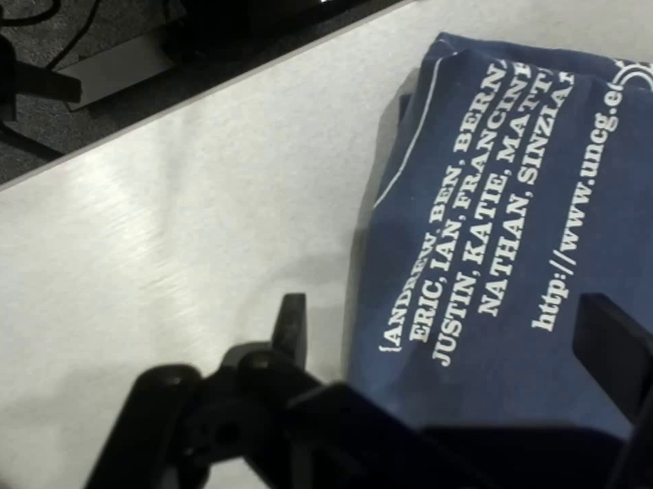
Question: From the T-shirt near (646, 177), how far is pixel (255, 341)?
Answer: 218 millimeters.

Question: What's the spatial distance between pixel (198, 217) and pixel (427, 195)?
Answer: 121 millimeters.

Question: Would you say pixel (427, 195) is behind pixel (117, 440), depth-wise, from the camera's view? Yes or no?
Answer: Yes.

